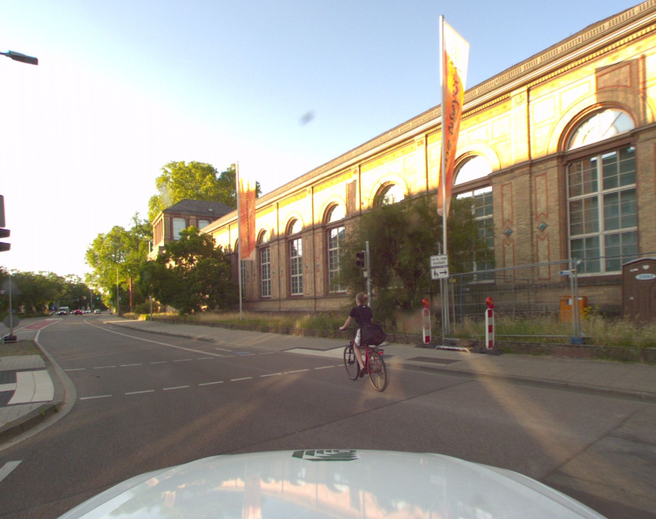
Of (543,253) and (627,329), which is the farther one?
(543,253)

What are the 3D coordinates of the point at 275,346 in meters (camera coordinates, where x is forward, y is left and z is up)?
(14.63, 2.05, -3.27)

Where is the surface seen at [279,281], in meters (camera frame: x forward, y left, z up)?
(31.06, 3.97, -1.78)

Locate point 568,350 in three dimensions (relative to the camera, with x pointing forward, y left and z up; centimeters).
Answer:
(915, -559, -212)

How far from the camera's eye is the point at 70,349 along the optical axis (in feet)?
47.8

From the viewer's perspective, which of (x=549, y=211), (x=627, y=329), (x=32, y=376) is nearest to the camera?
(x=32, y=376)

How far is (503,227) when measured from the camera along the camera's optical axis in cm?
1647

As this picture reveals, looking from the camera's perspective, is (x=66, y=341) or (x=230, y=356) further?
(x=66, y=341)

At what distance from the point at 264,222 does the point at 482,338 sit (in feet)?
82.8

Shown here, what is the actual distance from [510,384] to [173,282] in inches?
1302

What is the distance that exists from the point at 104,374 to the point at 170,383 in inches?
89.9

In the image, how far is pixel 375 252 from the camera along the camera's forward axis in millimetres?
15038

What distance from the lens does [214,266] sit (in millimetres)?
32074

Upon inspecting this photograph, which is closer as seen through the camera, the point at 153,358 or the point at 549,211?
the point at 153,358

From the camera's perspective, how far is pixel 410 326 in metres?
13.2

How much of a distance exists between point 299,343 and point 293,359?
3886 millimetres

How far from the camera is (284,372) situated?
29.5ft

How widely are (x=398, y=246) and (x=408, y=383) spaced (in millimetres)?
8398

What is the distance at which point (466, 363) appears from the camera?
889 centimetres

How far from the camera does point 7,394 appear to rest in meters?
6.67

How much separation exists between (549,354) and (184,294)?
95.3 feet

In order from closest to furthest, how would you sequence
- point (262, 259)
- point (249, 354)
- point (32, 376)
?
point (32, 376) → point (249, 354) → point (262, 259)

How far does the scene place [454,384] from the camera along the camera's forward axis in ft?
23.3
